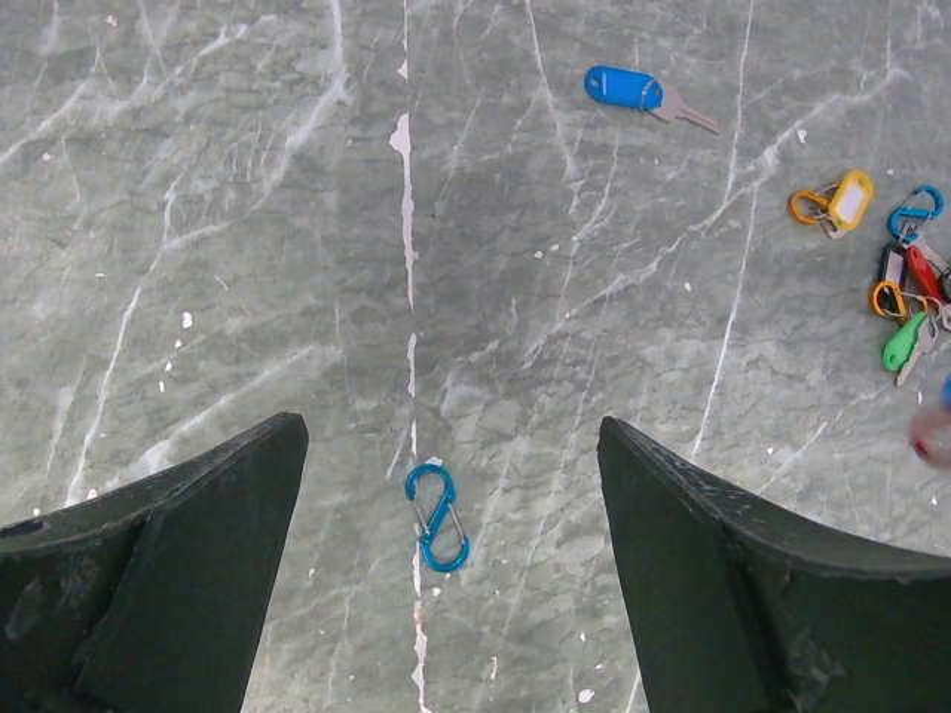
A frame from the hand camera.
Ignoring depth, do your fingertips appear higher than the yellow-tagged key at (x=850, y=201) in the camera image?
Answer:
Nope
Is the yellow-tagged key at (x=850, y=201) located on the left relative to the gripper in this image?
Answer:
Nope
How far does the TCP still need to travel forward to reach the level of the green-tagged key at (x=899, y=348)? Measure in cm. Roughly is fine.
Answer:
Around 17 cm
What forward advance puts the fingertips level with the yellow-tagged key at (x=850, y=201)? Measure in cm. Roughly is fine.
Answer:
Around 23 cm
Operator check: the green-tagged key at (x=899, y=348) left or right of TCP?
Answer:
Right
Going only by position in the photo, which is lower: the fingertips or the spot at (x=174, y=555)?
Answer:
The spot at (x=174, y=555)
